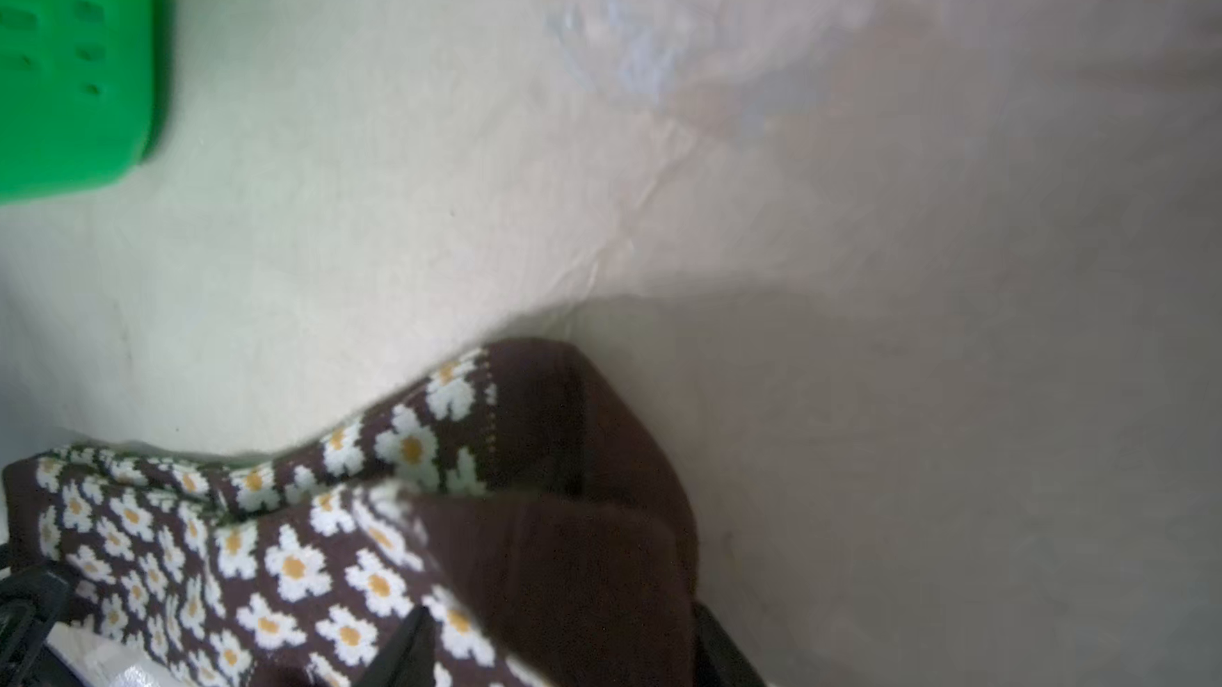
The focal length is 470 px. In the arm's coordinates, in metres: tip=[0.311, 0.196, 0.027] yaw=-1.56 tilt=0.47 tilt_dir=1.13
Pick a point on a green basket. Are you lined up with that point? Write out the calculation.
Green basket: at (23, 38)
Going straight down, the gripper lands at: (584, 593)
Gap right in the image ~ -0.106 m
Gap up in the image ~ 0.108 m
Image right, in the arm's axes = (cos(yaw), sin(yaw)) = (cos(-1.56), sin(-1.56)) = (0.011, -1.000)
Image up, in the arm's axes = (-sin(yaw), cos(yaw)) = (1.000, 0.011)
Move = gap right * image right + gap up * image up = -0.106 * (0.011, -1.000) + 0.108 * (1.000, 0.011) = (0.107, 0.107) m
New position = tip + move = (0.311, 0.196) + (0.107, 0.107) = (0.418, 0.303) m
Length of the move = sqrt(0.107**2 + 0.107**2) = 0.151 m
Lined up (within 0.02 m)? 0.151 >= 0.02, so no
